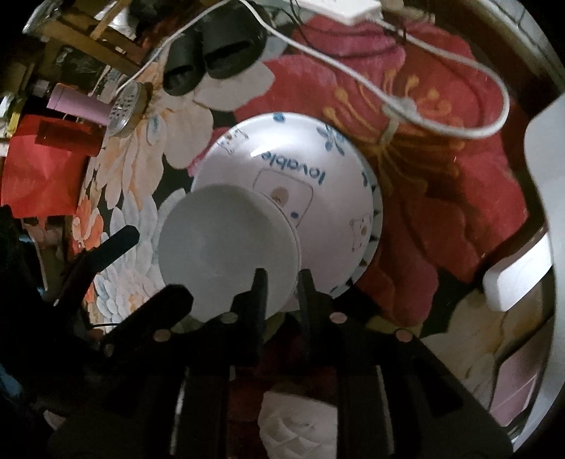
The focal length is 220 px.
The direct distance between the surface at (440,92) and the surface at (142,84) works out to 55.8 cm.
The direct distance between the surface at (367,261) and the surface at (216,110) works out to 28.8 cm.
The direct distance between the surface at (309,326) and the surface at (118,111) works out to 55.4 cm.
In this image, the depth of the surface at (216,110) is roughly 28.6 cm.
When the surface at (367,261) and the surface at (118,111) are compared by distance to the camera, the closer is the surface at (367,261).
